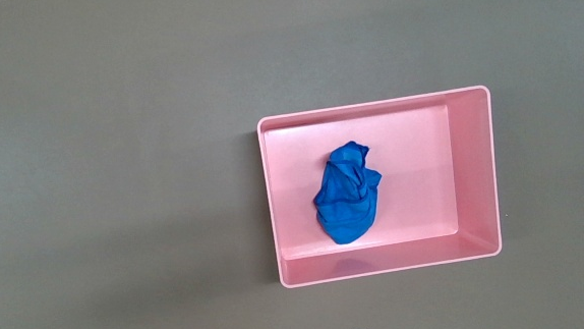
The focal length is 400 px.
Question: For my lab report, what is the width of the blue trash near (x=347, y=196)?
Answer: 3.6 inches

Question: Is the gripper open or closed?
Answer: can't tell, no gripper in view

Question: Measure the pink bin near (x=380, y=267) to the blue trash near (x=347, y=196), straight line.
Answer: 4.7 inches

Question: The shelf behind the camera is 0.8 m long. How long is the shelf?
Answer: The shelf is 0.8 m long.

Question: What depth would a depth sensor at the camera report for the blue trash near (x=347, y=196)?
Answer: 24.3 inches

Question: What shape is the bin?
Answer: rectangular

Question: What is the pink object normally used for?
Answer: holding or storing things

Question: Measure the blue trash near (x=347, y=196) for me, longest side.
Answer: 6.3 inches

